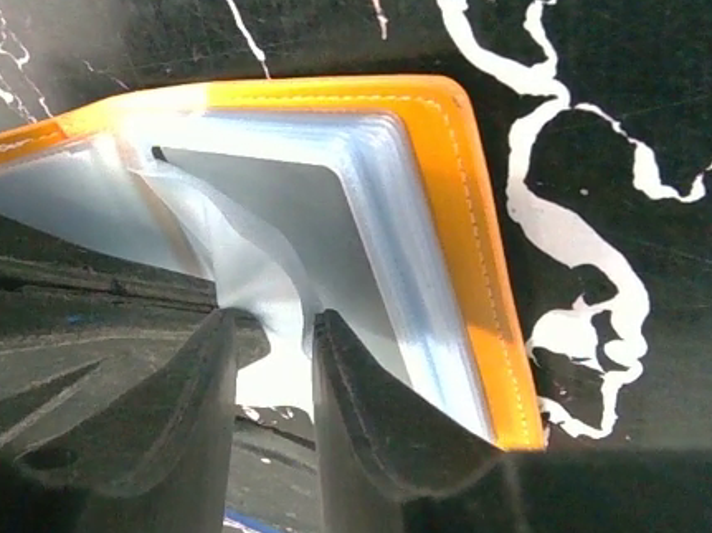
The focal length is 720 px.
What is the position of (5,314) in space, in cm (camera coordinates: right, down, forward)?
(-6.6, 0.9, 12.9)

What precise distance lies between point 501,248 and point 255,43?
0.061 meters

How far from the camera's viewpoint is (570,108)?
4.55 inches

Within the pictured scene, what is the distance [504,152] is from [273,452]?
0.582ft

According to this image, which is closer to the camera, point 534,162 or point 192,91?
point 534,162

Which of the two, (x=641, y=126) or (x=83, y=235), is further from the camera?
(x=83, y=235)

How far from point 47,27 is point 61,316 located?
0.069 meters

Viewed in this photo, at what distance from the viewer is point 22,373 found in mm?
142

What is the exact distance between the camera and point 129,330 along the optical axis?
145 millimetres

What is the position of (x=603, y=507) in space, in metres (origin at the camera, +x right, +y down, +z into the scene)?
(0.011, 0.011, 0.034)

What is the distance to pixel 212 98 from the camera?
0.147m

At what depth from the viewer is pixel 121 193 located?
0.168m

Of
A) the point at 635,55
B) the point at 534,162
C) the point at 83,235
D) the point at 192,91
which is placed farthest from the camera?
the point at 83,235

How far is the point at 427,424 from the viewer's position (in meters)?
0.088

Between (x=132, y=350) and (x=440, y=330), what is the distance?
0.065m

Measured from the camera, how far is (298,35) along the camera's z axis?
12.8 cm

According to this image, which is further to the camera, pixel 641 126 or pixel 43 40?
pixel 43 40

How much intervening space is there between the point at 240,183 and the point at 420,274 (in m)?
0.042

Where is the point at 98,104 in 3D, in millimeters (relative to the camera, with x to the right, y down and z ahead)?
(-59, -37, 156)

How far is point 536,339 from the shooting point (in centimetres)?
15.6

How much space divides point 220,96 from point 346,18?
0.037 m

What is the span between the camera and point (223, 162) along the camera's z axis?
14.7 cm

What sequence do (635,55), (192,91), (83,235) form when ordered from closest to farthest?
1. (635,55)
2. (192,91)
3. (83,235)
